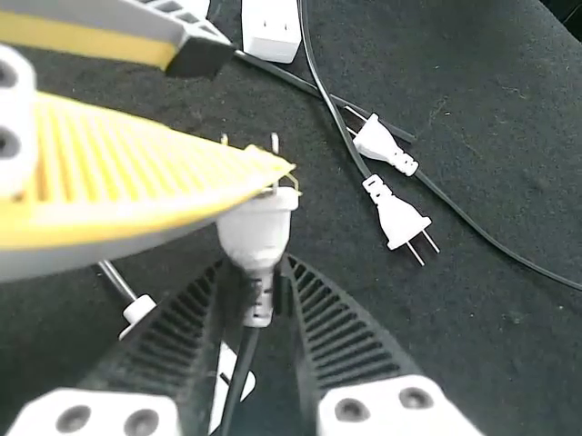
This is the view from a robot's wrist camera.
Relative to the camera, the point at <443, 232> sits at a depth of 8.9 inches.
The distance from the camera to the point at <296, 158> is 8.6 inches.
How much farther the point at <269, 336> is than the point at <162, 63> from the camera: 3.0 inches.
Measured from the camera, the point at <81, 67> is 8.0 inches away.
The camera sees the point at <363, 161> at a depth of 8.7 inches.
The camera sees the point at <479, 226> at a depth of 9.3 inches.
